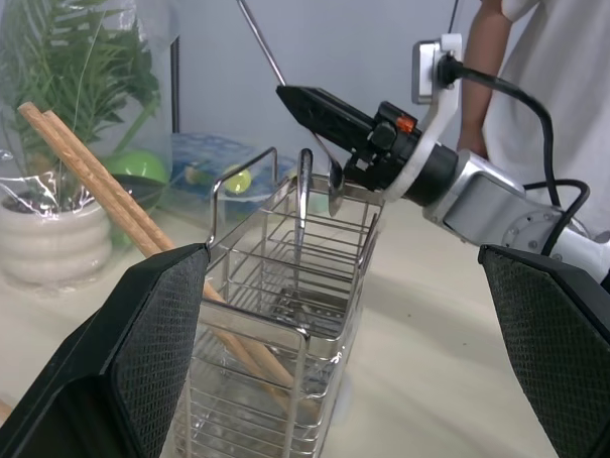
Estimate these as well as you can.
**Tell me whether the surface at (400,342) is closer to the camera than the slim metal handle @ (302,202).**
No

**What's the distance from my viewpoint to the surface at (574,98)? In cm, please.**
69.4 cm

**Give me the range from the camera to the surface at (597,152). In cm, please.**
68.2 cm

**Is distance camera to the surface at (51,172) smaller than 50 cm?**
Yes

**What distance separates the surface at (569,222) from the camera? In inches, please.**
9.8 in

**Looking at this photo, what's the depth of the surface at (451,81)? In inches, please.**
9.5 in

